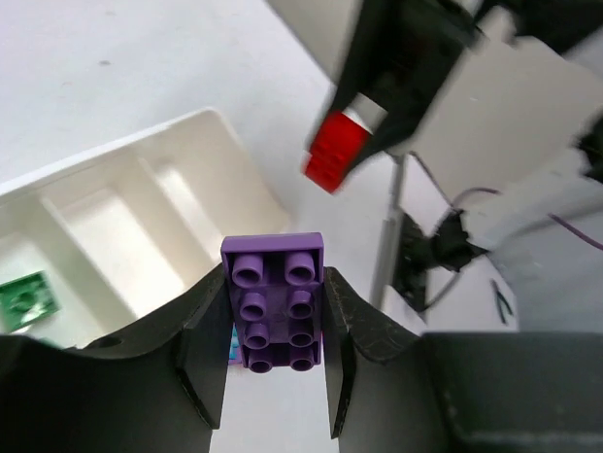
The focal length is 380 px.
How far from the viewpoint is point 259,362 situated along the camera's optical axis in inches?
5.94

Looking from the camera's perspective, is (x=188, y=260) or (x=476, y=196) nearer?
(x=188, y=260)

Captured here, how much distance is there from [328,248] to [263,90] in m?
0.264

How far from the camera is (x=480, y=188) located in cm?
95.0

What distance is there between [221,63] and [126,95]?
0.583 ft

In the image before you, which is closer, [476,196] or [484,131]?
[484,131]

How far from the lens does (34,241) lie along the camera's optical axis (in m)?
0.293

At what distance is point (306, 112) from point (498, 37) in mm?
390

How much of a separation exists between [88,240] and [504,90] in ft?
2.611

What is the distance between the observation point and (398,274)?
68.7 cm

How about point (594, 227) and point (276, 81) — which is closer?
point (276, 81)

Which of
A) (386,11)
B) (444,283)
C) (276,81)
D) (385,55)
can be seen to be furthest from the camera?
(444,283)

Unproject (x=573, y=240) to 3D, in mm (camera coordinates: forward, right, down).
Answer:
(1046, 740, 39)

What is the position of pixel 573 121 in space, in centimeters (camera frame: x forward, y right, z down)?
(77.5, 54.6, -20.9)

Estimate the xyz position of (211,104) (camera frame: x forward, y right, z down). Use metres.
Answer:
(0.499, -0.119, -0.160)

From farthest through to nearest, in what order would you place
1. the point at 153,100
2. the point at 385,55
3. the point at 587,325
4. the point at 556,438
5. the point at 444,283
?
the point at 587,325 > the point at 444,283 > the point at 153,100 > the point at 385,55 > the point at 556,438

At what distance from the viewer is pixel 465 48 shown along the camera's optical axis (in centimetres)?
23.7

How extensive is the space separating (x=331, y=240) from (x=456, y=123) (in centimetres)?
46.9

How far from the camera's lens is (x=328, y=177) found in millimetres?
305

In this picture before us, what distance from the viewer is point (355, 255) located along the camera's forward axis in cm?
62.7

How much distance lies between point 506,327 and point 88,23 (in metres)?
1.118

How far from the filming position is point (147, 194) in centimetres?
33.8

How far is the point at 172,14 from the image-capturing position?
0.502 metres
